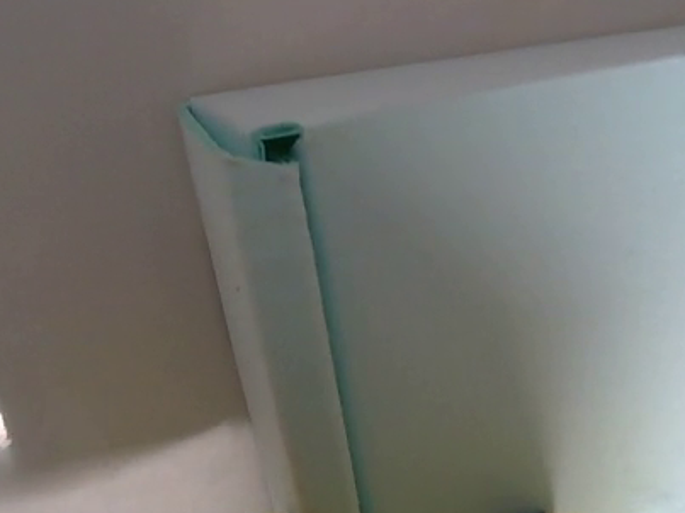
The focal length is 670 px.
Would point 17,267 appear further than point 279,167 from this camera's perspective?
Yes

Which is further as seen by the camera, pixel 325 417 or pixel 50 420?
pixel 50 420

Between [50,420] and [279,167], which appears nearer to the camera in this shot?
[279,167]

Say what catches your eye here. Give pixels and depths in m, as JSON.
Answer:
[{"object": "broad panel", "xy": [595, 272], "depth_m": 0.082}]

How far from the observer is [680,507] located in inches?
3.95

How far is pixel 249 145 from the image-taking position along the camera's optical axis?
6.7cm

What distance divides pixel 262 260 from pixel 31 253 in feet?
0.132

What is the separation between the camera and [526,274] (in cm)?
7.9

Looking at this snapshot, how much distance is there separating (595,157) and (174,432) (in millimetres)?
74

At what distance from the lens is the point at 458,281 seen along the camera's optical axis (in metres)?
0.076

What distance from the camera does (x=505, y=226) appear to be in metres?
0.076

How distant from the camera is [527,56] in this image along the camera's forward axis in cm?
9.4

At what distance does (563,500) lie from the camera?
0.300 ft

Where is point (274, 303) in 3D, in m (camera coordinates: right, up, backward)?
(-0.007, -0.005, -0.069)

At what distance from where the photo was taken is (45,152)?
88 mm

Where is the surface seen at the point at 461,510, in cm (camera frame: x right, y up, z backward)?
(1.6, -3.4, -8.6)

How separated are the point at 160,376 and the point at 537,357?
56 mm
